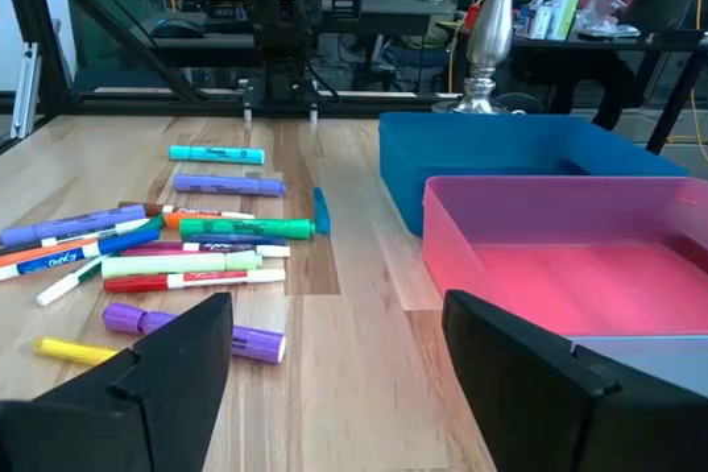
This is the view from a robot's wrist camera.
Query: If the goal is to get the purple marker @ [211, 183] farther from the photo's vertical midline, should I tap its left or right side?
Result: right
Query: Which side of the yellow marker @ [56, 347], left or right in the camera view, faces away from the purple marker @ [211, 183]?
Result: left
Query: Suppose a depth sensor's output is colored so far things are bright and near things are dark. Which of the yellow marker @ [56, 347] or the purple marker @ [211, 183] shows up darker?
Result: the yellow marker
